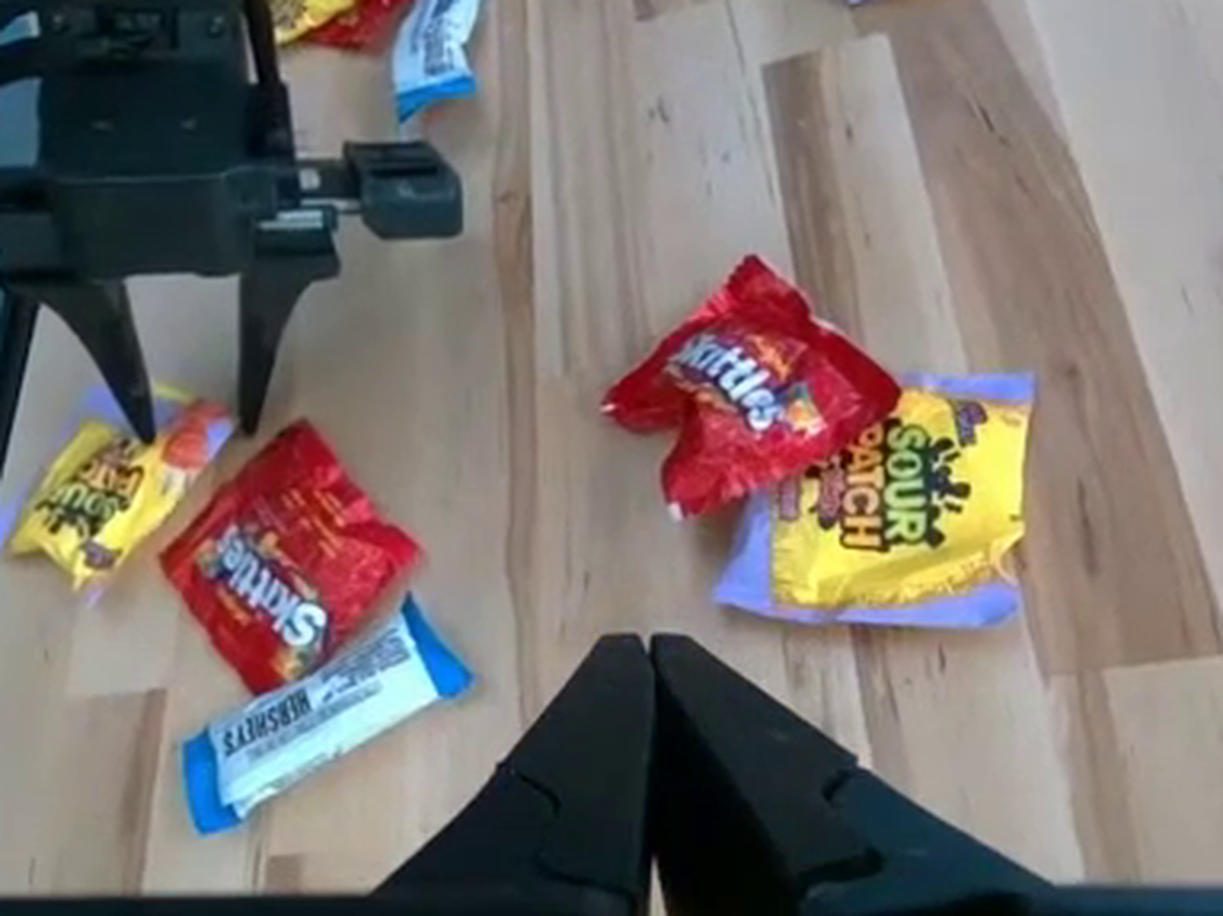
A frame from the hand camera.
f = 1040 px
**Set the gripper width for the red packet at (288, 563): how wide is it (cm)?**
7.1

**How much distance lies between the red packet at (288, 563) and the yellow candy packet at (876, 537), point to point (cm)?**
18.4

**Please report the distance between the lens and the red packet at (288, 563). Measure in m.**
0.339

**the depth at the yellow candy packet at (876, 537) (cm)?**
27.5

